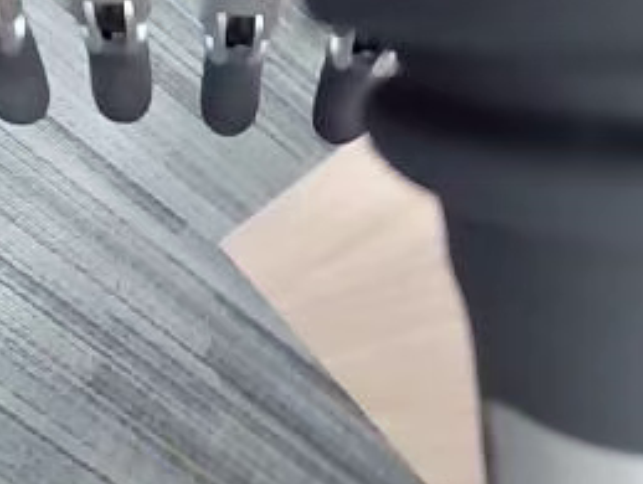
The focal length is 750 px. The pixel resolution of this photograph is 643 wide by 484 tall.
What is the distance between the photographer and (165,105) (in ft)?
2.32

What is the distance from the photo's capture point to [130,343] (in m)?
0.61

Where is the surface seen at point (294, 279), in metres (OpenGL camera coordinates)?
(-0.023, -0.029, -0.591)

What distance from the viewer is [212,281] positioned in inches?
26.54

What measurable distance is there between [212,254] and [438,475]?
0.899 ft

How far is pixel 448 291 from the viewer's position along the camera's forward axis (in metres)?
0.48

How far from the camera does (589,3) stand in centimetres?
4.1

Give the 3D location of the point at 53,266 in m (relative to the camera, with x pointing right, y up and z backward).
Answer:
(-0.225, -0.020, -0.601)

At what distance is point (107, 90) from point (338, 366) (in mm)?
480

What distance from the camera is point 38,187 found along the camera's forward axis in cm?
61.5

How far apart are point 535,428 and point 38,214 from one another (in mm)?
611

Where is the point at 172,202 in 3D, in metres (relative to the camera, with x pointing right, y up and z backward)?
(-0.139, 0.038, -0.680)

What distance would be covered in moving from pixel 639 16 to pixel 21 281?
1.980 ft

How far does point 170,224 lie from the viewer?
0.67 m

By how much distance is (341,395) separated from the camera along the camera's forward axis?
0.71m

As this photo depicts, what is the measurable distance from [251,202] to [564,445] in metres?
0.68

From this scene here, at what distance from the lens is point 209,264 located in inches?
26.75
